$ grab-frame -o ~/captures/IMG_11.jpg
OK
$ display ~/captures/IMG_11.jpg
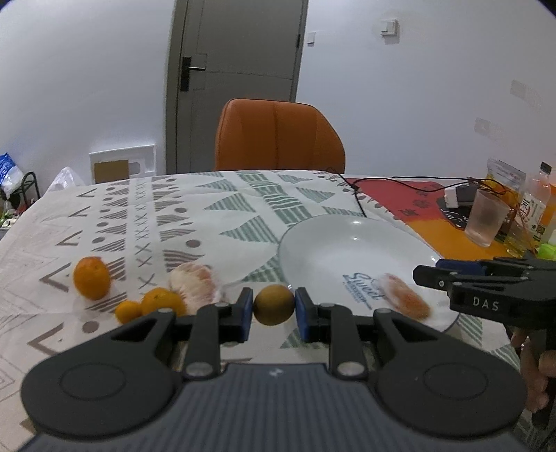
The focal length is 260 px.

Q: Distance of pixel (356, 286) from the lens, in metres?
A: 0.269
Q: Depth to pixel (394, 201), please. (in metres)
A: 0.537
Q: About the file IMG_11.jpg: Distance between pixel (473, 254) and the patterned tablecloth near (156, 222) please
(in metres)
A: 0.543
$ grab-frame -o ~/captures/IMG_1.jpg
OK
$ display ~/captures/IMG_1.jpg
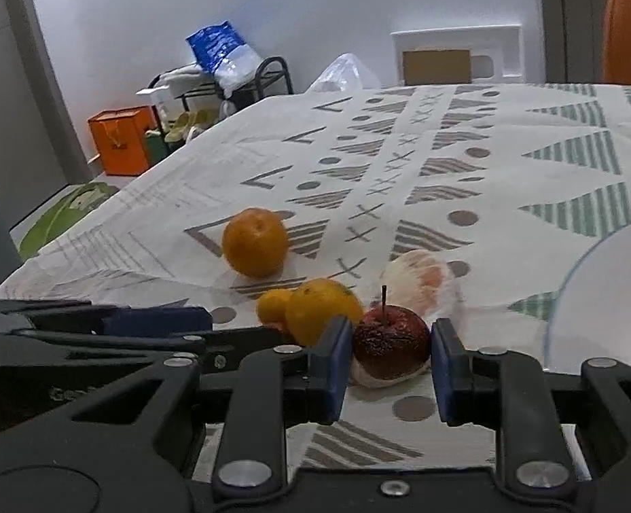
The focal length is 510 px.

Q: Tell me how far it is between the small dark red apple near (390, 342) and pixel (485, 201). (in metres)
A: 0.218
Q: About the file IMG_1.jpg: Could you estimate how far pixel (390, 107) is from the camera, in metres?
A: 0.501
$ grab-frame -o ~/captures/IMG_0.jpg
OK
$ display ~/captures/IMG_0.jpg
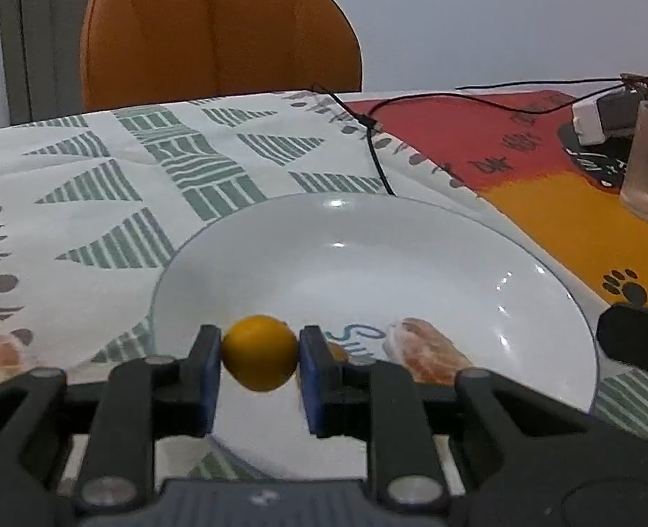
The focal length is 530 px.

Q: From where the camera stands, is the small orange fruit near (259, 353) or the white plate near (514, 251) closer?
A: small orange fruit
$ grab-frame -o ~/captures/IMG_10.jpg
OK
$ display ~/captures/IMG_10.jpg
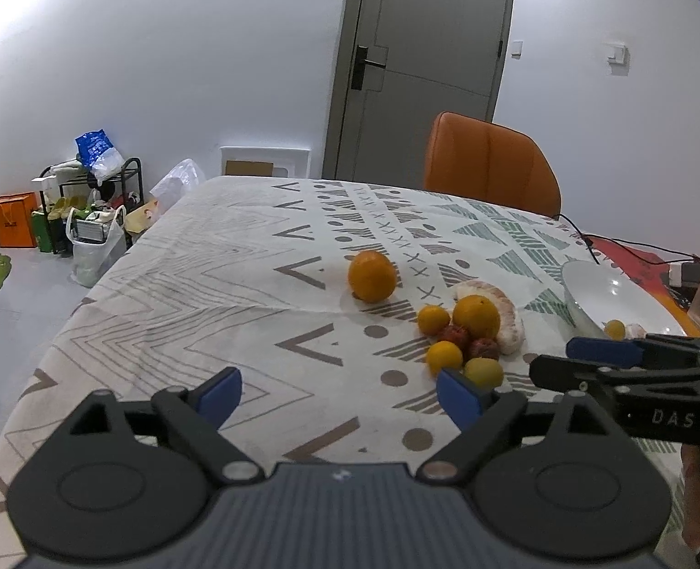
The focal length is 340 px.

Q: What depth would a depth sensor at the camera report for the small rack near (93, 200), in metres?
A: 1.358
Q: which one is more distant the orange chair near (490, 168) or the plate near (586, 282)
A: orange chair
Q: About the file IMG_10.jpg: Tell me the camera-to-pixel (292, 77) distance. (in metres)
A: 1.414
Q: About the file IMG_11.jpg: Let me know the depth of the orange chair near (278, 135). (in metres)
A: 0.835
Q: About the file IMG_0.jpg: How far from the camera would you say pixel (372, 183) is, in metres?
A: 0.410
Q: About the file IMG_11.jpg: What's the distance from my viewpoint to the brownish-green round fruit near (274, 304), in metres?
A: 0.129
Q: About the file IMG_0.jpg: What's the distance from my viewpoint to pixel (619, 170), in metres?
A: 0.533
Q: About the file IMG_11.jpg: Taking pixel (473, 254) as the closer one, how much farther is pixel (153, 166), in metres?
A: 1.126
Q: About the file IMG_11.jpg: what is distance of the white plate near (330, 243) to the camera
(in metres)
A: 0.315
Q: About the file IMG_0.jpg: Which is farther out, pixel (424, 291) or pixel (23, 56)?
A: pixel (23, 56)
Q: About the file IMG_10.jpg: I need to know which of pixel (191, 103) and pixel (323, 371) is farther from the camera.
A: pixel (191, 103)
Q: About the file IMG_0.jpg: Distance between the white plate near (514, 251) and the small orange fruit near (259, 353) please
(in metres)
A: 0.200
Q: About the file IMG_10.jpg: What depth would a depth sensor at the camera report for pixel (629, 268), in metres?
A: 0.518
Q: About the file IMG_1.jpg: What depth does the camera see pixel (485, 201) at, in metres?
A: 0.314
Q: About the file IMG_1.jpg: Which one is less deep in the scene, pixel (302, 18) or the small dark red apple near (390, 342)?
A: small dark red apple near (390, 342)
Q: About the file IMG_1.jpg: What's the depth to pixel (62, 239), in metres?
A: 0.426
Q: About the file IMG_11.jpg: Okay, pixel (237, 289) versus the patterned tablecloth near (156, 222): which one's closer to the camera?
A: pixel (237, 289)
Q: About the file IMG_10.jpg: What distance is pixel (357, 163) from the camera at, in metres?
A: 1.696
